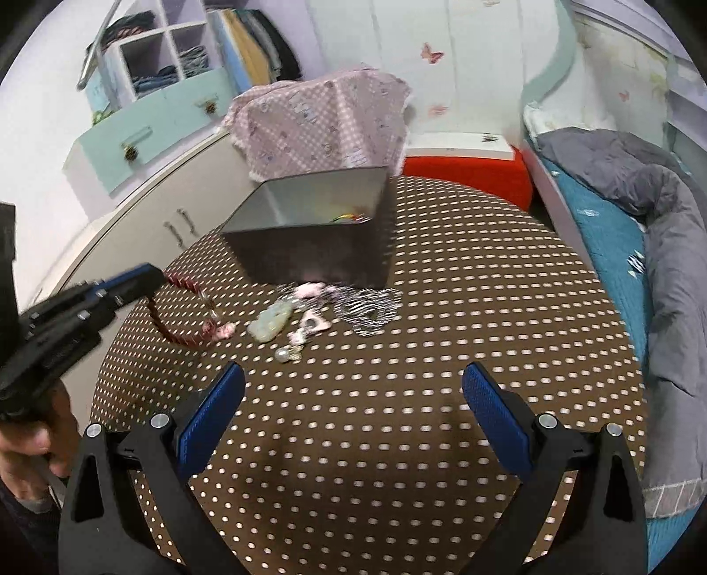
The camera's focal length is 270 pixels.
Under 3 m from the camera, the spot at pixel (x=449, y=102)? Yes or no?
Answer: Yes
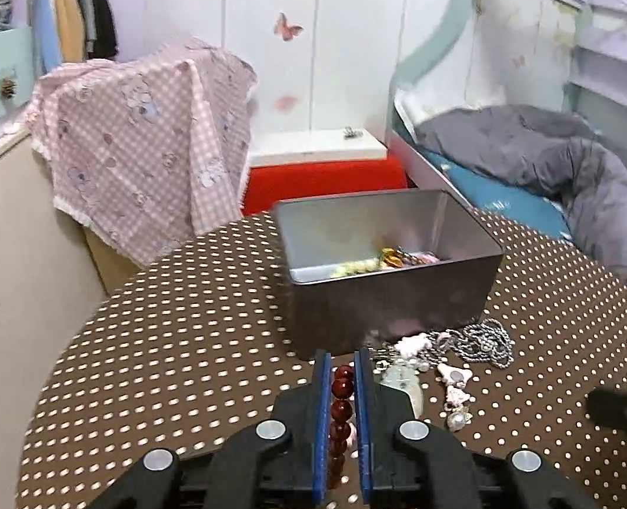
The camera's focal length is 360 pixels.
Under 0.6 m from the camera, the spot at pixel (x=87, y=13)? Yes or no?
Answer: No
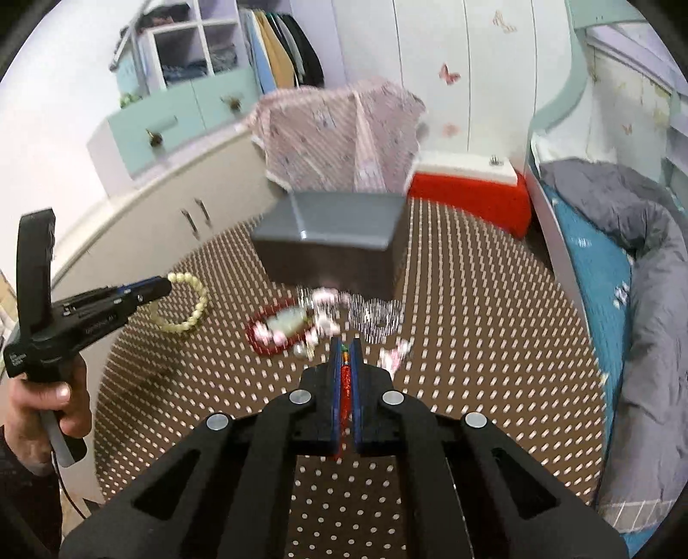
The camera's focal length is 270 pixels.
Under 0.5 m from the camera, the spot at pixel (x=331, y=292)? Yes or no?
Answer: Yes
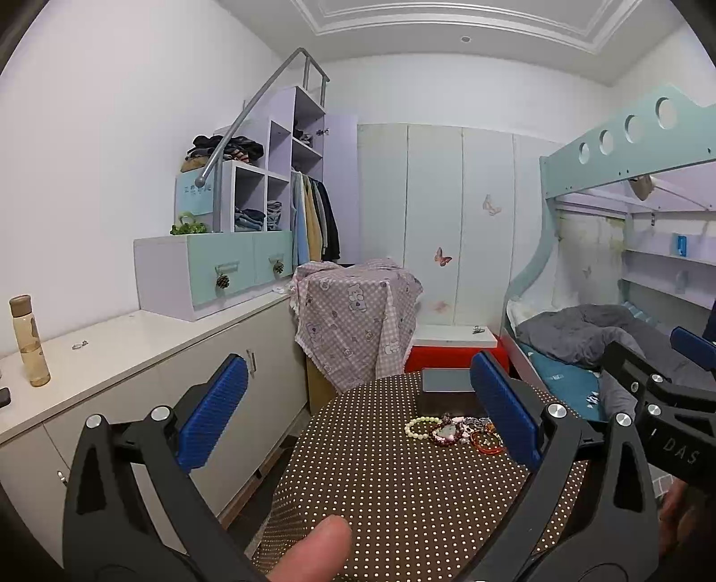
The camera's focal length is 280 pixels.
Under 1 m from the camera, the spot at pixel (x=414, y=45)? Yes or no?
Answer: No
